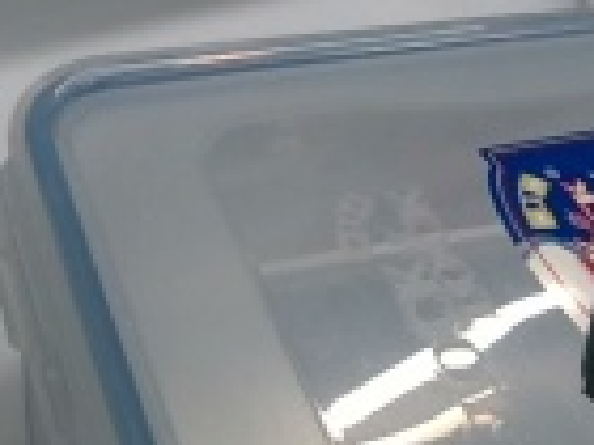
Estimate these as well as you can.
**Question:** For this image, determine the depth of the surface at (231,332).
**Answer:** 128 mm.

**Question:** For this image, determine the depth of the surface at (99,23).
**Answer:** 275 mm.

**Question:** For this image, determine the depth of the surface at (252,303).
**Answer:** 133 mm.

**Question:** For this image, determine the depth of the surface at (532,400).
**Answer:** 133 mm.

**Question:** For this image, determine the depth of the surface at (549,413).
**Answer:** 133 mm.

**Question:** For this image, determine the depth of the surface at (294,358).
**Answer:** 128 mm.

